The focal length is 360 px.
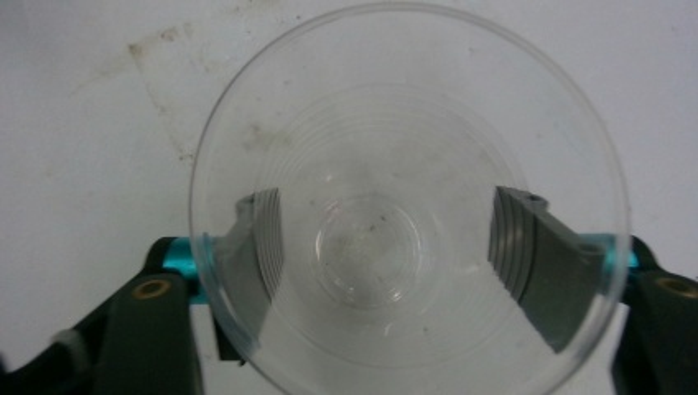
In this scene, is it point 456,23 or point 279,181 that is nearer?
point 279,181

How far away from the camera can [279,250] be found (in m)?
0.134

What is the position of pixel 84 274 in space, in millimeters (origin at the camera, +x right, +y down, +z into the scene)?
(-104, 31, 141)

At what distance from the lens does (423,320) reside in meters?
0.127

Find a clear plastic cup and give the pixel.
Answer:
(395, 124)

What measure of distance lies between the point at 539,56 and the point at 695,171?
8.7 cm

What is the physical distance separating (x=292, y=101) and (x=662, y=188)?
17.1 centimetres

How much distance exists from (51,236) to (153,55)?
90 millimetres

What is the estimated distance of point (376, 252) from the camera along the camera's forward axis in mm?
136

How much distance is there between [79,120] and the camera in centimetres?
15.7

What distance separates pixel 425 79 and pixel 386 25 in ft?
0.114

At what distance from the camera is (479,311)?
0.129 metres

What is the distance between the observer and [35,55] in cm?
16.4

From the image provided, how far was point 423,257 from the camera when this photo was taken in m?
0.136

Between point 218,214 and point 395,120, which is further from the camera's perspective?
point 395,120

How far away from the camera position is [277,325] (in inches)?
4.85

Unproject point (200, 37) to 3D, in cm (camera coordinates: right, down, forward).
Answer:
(-7.1, -7.6, 17.0)
